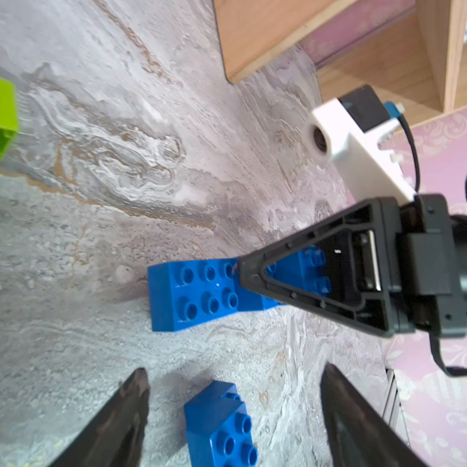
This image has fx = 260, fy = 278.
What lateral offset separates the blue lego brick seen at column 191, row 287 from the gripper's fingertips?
24 millimetres left
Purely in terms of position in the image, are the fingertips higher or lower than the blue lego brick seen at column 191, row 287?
lower
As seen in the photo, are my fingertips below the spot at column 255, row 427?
no
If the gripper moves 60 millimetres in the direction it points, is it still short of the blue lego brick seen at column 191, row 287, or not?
no
